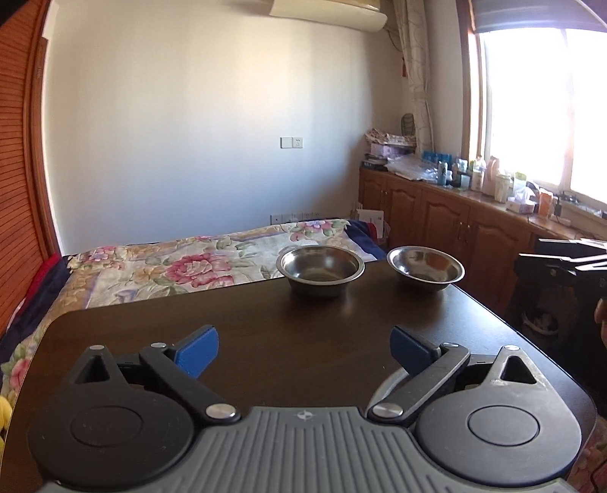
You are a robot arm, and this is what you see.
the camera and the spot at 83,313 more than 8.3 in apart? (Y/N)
Y.
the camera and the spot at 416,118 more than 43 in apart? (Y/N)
Y.
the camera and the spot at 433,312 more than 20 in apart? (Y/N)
N.
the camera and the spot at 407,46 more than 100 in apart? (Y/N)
N.
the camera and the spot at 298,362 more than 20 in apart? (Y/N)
N.
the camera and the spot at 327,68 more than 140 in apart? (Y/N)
N.
